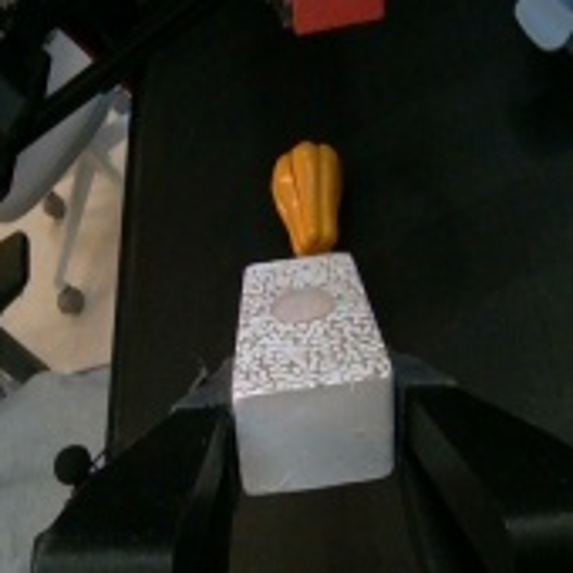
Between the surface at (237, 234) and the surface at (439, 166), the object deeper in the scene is the surface at (237, 234).
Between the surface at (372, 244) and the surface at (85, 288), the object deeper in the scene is the surface at (85, 288).
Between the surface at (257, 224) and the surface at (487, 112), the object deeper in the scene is the surface at (257, 224).
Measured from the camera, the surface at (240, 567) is three hundred twenty-eight millimetres away.
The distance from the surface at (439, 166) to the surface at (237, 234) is one hundred sixty-four millimetres.
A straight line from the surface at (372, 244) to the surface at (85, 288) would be one thousand five hundred sixty-three millimetres long.
